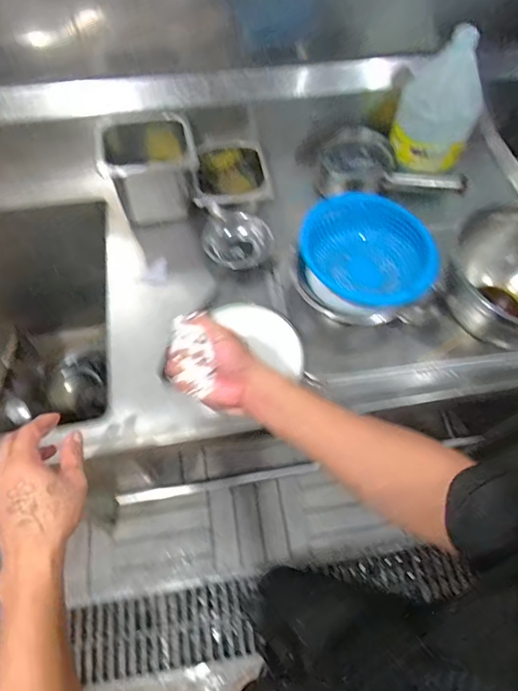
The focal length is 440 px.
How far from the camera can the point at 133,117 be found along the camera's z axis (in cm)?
84.9

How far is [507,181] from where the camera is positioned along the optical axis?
99.5cm

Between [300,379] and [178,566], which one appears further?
[178,566]

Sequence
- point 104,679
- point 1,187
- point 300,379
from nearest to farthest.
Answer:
point 300,379 → point 1,187 → point 104,679

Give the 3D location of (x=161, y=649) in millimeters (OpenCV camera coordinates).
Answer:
(-275, 861, 1251)

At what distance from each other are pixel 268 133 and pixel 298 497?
1.035 meters

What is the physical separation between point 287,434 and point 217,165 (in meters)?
0.654

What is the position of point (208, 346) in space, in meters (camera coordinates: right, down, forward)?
(-0.059, 0.001, 0.522)

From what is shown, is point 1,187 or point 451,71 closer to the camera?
point 451,71

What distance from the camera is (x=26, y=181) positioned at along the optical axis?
96.5 centimetres

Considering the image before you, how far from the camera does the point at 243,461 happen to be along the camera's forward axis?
1.444m

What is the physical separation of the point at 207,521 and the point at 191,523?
0.050 meters

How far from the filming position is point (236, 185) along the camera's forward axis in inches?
37.04

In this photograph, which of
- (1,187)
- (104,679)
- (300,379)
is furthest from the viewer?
(104,679)

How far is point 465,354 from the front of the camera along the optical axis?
814 mm

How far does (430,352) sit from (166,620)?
110.8 cm

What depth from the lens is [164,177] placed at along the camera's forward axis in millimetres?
828

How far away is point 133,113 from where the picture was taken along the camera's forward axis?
0.845 m

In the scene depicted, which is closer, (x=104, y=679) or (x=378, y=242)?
(x=378, y=242)

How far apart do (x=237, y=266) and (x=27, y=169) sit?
0.507m

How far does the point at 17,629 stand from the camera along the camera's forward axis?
350mm

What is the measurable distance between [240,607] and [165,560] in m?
0.264

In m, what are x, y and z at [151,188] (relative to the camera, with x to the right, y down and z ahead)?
(-0.203, -0.297, 0.835)
